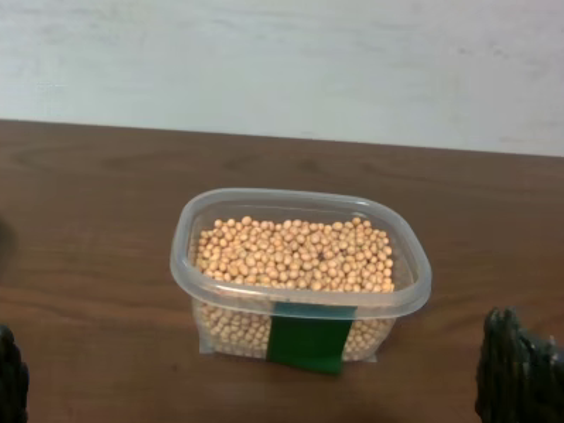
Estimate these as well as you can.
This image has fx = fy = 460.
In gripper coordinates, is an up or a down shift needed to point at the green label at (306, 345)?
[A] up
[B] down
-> B
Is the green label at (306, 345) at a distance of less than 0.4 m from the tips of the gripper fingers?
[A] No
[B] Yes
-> B
